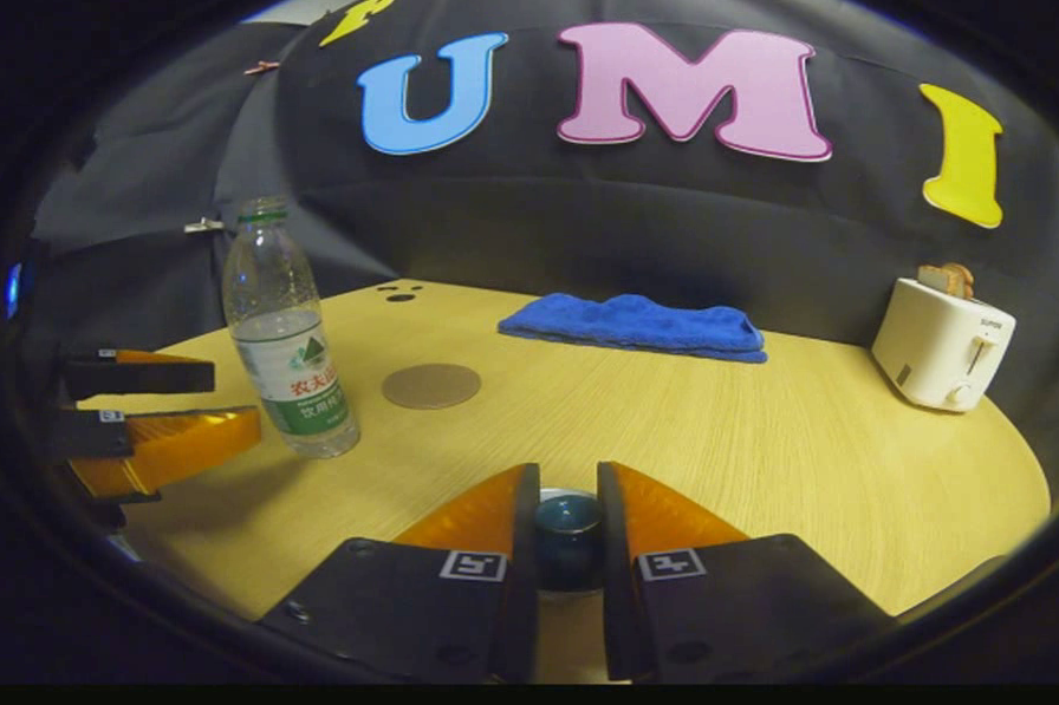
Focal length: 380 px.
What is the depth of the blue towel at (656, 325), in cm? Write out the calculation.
Real size ~ 36.7 cm
Edge pixels: (517, 310), (763, 337)
Size in pixels = sqrt((763 - 517)**2 + (337 - 310)**2) = 247 px
Distance from the camera = focal length * real size / size in pixels = 380 * 36.7 / 247 = 56.5 cm
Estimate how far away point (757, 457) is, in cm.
27.1
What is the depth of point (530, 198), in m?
0.59
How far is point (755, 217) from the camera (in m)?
0.48
